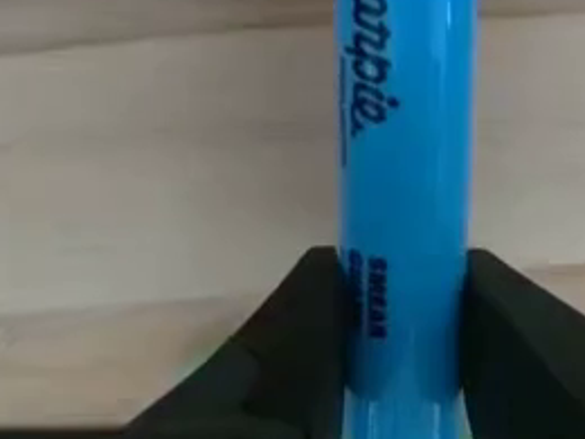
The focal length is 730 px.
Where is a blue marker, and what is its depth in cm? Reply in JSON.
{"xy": [406, 46], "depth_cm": 8.2}
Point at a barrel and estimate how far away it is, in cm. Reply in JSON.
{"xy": [401, 323], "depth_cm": 9.0}
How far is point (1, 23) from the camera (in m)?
0.11
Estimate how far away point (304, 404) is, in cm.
6.2
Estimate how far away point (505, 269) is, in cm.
9.7
